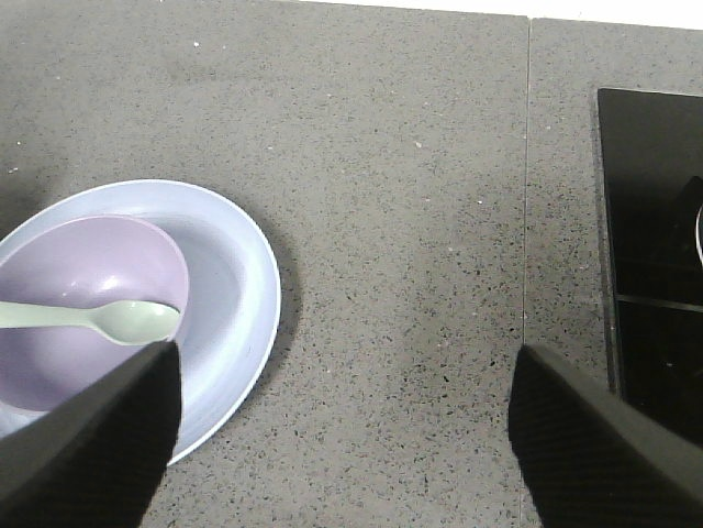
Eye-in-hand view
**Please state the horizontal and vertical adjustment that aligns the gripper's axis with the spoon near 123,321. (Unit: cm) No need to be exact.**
15 centimetres left, then 11 centimetres down

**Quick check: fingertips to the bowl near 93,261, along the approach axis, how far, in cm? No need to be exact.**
~27 centimetres

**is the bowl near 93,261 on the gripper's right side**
No

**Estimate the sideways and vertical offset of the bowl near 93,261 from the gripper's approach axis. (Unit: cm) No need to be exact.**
19 centimetres left, then 8 centimetres down

